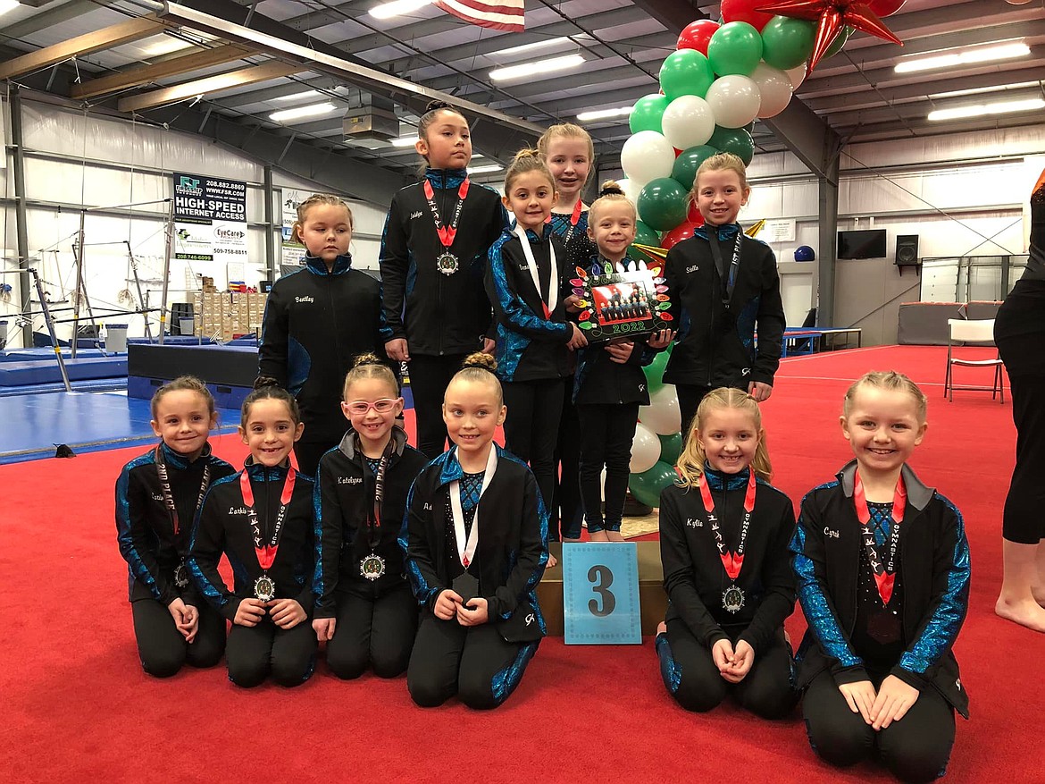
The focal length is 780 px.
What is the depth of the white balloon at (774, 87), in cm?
346.3
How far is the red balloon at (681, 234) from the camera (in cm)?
330.9
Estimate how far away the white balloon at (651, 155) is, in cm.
339.1
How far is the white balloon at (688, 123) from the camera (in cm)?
329.7
